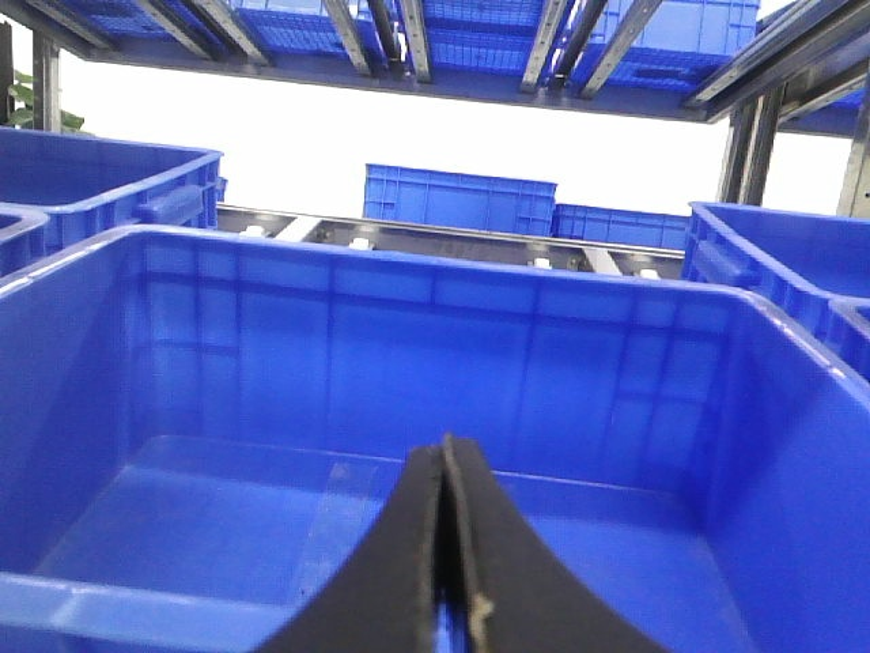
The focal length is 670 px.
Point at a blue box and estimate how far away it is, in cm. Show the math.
Location: (400, 193)
Opposite edges: (366, 190), (553, 210)
Size in pixels = √((553 - 366)² + (210 - 190)²) = 188 px
Real size ≈ 42.2 cm
Depth = focal length × real size / size in pixels = 670 × 42.2 / 188 = 150.4 cm
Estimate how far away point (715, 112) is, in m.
1.995
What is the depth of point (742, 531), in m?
0.405
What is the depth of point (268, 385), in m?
0.487
